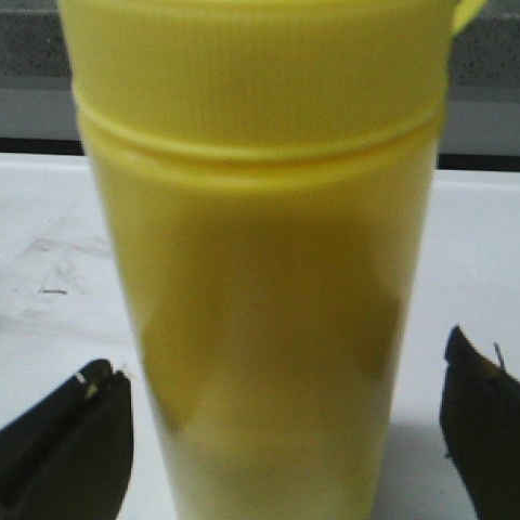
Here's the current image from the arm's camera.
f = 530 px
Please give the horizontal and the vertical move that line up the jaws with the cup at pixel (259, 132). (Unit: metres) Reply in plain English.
0.00 m left and 0.06 m up.
